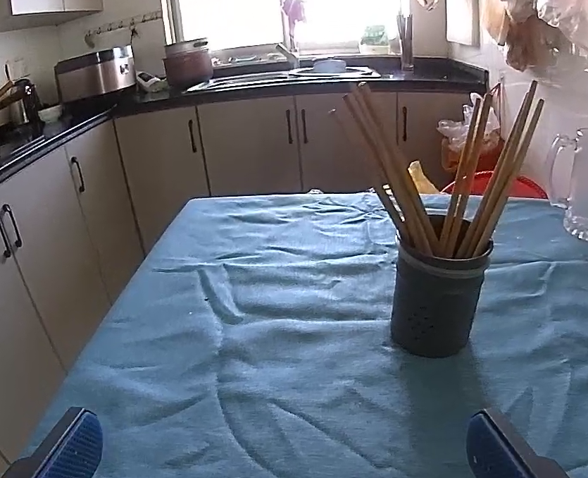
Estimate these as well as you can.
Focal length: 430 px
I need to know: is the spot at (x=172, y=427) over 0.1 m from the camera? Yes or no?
Yes
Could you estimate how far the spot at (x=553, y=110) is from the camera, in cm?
About 93.1 cm
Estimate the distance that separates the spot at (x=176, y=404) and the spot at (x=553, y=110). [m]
About 1.081 m
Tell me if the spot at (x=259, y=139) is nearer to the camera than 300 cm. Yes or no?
Yes
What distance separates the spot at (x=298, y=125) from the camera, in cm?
About 154.8 cm
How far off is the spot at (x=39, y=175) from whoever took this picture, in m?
About 1.126 m
